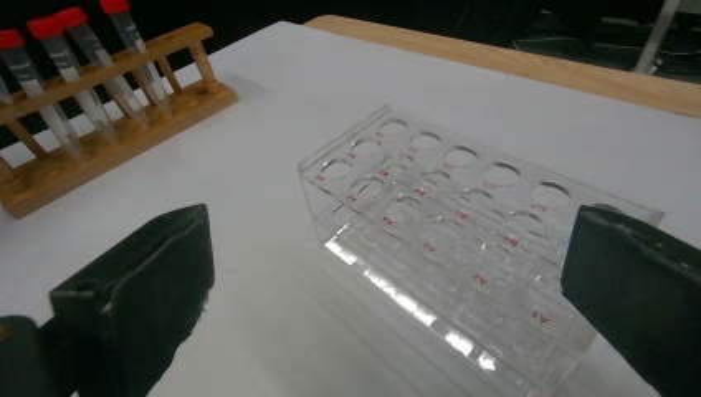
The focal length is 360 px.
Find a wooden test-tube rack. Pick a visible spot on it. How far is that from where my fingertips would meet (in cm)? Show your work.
Where the fingertips would meet: at (378, 219), depth ≈ 11.2 cm
Wooden test-tube rack: at (35, 182), depth ≈ 33.5 cm
Ahead = object depth - fingertip depth = 33.5 - 11.2 = 22.3 cm
Right of the fingertips ≈ -30.4 cm
Down from the fingertips ≈ -2.1 cm
Total distance = sqrt(ahead^2 + right^2 + down^2) = sqrt(22.3^2 + (-30.4)^2 + (-2.1)^2) = 37.8 cm
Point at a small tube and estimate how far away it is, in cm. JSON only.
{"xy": [25, 70], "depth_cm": 29.6}
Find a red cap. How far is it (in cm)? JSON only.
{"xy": [71, 17], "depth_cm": 30.0}
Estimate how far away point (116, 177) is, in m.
0.348
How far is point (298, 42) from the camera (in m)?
0.528
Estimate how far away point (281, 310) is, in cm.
22.2
